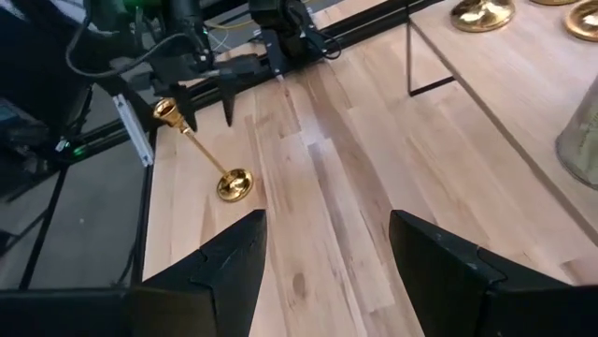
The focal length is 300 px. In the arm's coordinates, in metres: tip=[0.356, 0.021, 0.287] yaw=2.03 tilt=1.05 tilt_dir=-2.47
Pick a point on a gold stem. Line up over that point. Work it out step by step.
Gold stem: at (188, 131)
Where the gripper would land: below the image
Gap right in the image ≈ -0.228 m
Gap up in the image ≈ 0.238 m
Image right, in the arm's axes = (cos(yaw), sin(yaw)) = (cos(2.03), sin(2.03)) = (-0.443, 0.896)
Image up, in the arm's axes = (-sin(yaw), cos(yaw)) = (-0.896, -0.443)
Move = gap right · image right + gap up · image up = -0.228 · (-0.443, 0.896) + 0.238 · (-0.896, -0.443) = (-0.112, -0.310) m
Goal = tip + move = (0.356, 0.021) + (-0.112, -0.310) = (0.244, -0.289) m
Length of the move = √((-0.112)² + (-0.310)²) = 0.330 m
Lined up before the move (within 0.02 m)? 0.330 ≥ 0.02, so no
